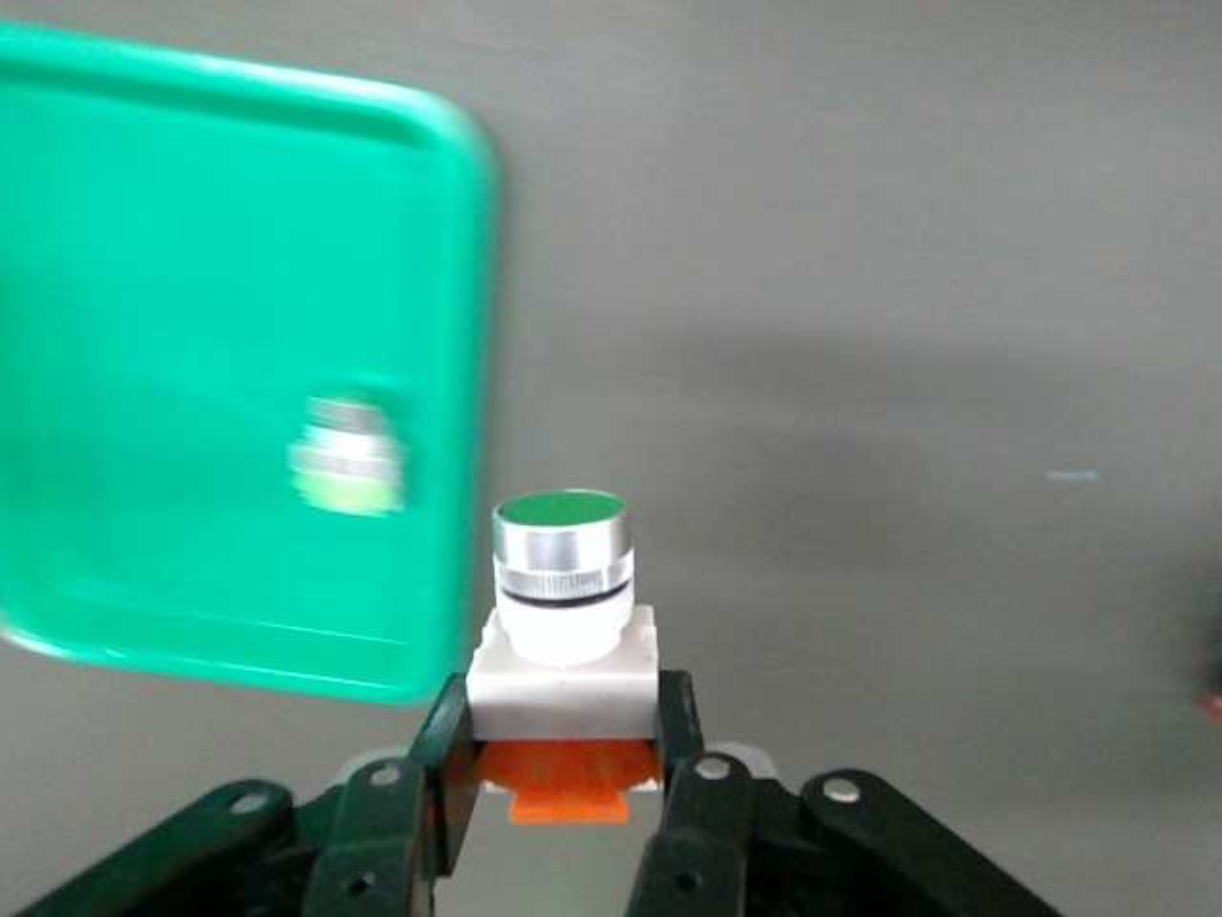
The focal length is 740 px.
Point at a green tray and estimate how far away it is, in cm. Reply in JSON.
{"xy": [249, 247], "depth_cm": 36.8}
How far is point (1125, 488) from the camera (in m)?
0.402
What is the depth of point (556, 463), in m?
0.406
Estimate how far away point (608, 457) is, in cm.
40.4
